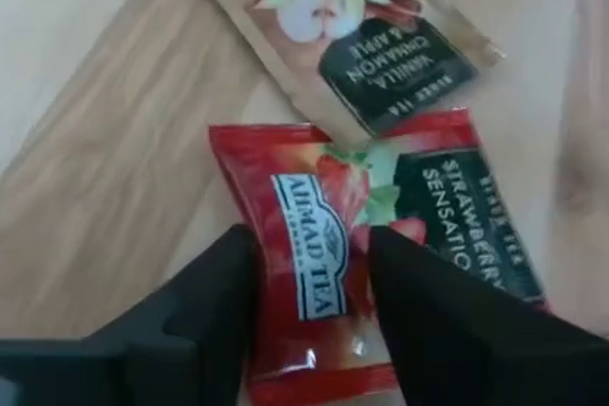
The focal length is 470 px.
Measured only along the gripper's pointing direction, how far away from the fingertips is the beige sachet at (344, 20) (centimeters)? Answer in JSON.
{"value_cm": 5.0}
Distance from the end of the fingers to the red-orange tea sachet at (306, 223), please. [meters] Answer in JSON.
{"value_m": 0.011}
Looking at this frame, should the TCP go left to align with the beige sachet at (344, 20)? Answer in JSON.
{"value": false}
